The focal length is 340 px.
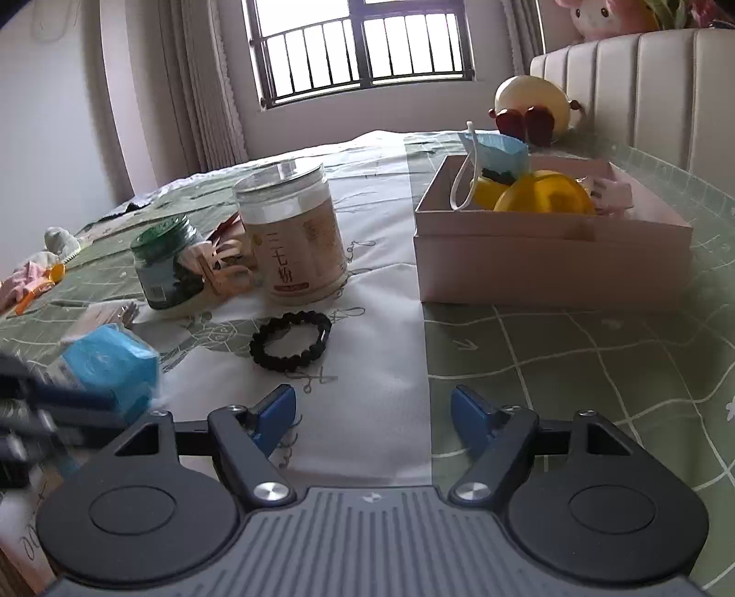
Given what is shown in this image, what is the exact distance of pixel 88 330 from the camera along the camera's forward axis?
0.786 feet

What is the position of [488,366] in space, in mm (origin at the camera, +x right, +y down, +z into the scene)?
(61, 29, 173)

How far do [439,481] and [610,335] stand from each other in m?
0.134

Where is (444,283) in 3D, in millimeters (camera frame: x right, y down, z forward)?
(47, -18, 225)

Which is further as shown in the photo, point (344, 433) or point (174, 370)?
point (174, 370)

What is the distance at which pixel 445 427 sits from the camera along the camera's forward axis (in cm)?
14.6

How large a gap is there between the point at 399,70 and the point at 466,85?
43.1cm

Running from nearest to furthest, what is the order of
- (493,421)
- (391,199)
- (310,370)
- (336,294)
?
(493,421), (310,370), (336,294), (391,199)

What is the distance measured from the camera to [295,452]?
148 millimetres

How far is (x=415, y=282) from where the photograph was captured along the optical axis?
0.261m

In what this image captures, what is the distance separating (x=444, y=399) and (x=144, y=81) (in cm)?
246.2

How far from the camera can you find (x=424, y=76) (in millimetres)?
1791

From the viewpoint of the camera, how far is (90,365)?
0.525 feet

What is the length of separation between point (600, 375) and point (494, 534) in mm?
145

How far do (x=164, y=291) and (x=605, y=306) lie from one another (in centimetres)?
35.4

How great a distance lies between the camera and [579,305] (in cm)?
19.8

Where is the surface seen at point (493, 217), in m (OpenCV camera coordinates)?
(0.072, -0.055, 0.191)

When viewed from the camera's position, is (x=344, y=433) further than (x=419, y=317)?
No

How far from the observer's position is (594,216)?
16.8cm

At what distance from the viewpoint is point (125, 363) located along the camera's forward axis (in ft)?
0.550

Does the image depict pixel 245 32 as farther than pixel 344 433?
Yes

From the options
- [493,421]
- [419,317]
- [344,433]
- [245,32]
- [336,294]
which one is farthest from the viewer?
[245,32]

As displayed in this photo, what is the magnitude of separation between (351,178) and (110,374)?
53.8 cm
